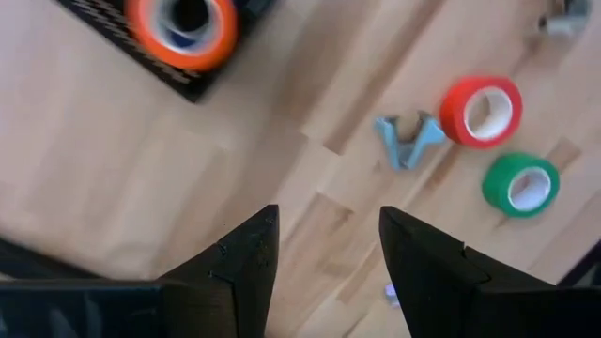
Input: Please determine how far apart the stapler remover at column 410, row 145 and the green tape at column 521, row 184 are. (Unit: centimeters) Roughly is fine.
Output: 13
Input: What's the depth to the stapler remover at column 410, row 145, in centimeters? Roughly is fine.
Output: 27
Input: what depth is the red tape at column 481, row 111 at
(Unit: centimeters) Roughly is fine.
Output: 28
